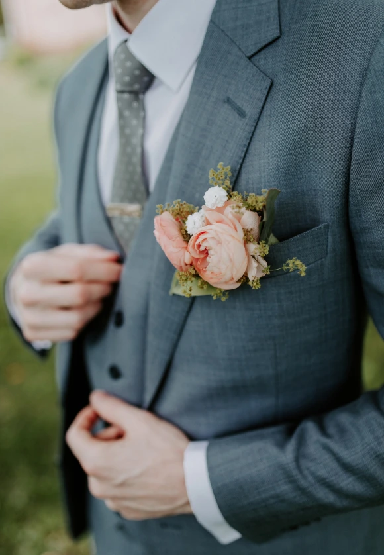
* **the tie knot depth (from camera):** 68 centimetres.
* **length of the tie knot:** 5 centimetres.
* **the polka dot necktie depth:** 70 centimetres.
